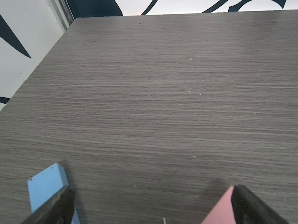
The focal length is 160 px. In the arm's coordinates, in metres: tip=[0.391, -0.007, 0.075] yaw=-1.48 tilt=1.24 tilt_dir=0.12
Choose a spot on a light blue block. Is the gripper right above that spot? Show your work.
Light blue block: pixel (46, 185)
Where the gripper would land: (155, 219)
Offset right in the picture ≈ -0.097 m
Offset up in the picture ≈ 0.023 m
Picture right, in the arm's axes = (cos(yaw), sin(yaw)) = (cos(-1.48), sin(-1.48)) = (0.091, -0.996)
Picture up, in the arm's axes = (-sin(yaw), cos(yaw)) = (0.996, 0.091)
Move = offset right * picture right + offset up * picture up = -0.097 * (0.091, -0.996) + 0.023 * (0.996, 0.091) = (0.014, 0.099) m
Target = tip + move = (0.391, -0.007) + (0.014, 0.099) = (0.405, 0.092) m
Length of the move = sqrt(0.014^2 + 0.099^2) = 0.100 m
Lined up (within 0.02 m)? 0.100 >= 0.02, so no
